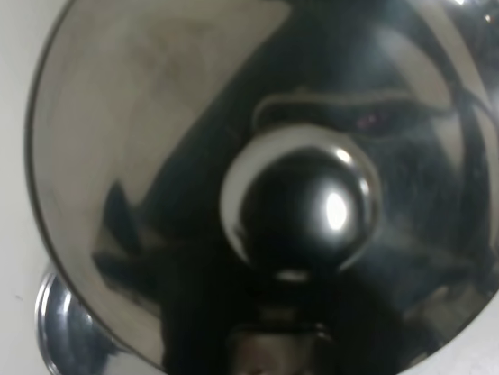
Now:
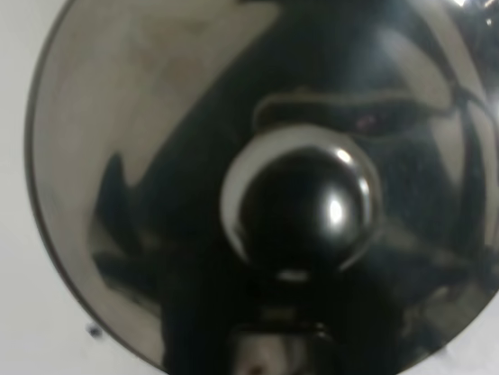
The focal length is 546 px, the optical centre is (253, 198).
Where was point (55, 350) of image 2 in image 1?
out of view
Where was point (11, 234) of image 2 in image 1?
out of view
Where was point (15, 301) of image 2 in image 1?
out of view
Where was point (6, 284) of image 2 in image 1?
out of view
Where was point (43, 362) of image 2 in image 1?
out of view
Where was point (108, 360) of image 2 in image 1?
out of view
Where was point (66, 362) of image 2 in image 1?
out of view
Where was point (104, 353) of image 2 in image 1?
out of view
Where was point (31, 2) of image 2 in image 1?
out of view
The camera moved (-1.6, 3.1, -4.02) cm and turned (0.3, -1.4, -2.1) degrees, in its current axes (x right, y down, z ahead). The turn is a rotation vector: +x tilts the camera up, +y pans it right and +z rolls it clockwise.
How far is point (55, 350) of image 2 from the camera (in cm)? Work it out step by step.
Same point in image 1: out of view, so can't triangulate
Depth by eye ≈ 34.8 cm
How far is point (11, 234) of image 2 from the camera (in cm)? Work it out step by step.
Same point in image 1: out of view, so can't triangulate
Depth by eye ≈ 35.2 cm
